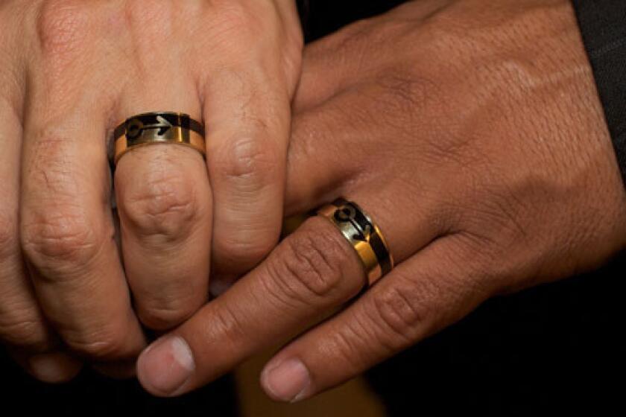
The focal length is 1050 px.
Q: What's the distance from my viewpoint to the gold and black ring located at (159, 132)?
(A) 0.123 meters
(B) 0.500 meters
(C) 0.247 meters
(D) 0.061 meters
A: (C)
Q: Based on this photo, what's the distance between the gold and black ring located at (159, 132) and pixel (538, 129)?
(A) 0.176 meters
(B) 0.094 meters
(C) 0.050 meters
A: (B)
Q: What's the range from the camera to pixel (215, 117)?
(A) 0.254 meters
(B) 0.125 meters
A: (A)
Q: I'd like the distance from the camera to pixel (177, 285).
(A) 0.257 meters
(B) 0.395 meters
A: (A)
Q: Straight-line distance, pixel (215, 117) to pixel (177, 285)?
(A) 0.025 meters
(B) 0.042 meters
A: (B)
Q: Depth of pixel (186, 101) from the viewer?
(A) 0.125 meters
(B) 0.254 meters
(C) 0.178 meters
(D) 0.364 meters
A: (B)
